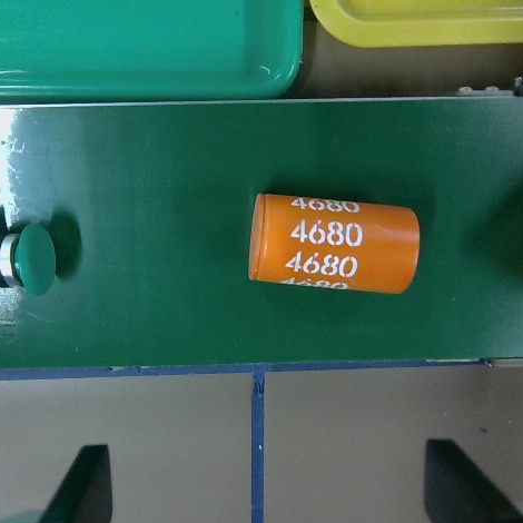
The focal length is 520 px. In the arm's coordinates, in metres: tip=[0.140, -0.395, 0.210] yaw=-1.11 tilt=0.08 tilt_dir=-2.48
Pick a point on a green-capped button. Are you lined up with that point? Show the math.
Green-capped button: pixel (35, 256)
Where the gripper would land: (242, 318)
Offset right in the picture ≈ -0.108 m
Offset up in the picture ≈ 0.044 m
Picture right, in the arm's axes = (cos(yaw), sin(yaw)) = (cos(-1.11), sin(-1.11)) = (0.445, -0.896)
Picture up, in the arm's axes = (-sin(yaw), cos(yaw)) = (0.896, 0.445)
Move = offset right × picture right + offset up × picture up = -0.108 × (0.445, -0.896) + 0.044 × (0.896, 0.445) = (-0.009, 0.116) m
Target = tip + move = (0.140, -0.395) + (-0.009, 0.116) = (0.131, -0.279) m
Distance to move = √((-0.009)² + 0.116²) = 0.116 m
Lined up (within 0.02 m)? 0.116 ≥ 0.02, so no
